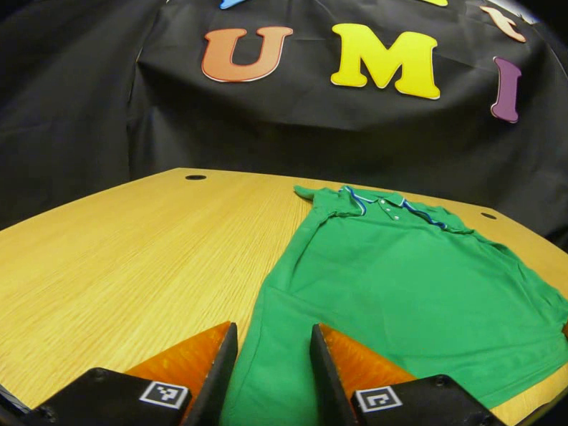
please estimate depth for the table @ (119, 260)
Report lengths in mm. A rough figure will do.
207

camera to the surface at (309, 331) distance pls
Report lengths in mm. A rough figure will do.
145

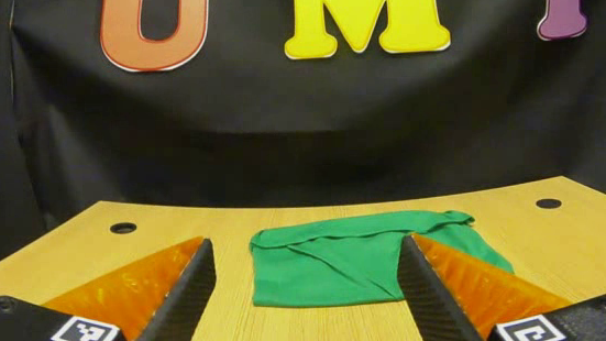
please estimate depth for the black wall cloth @ (362, 120)
Report lengths in mm. A rough figure will do.
684

camera to the surface at (522, 40) distance pls
Report lengths in mm. A rough figure will do.
561

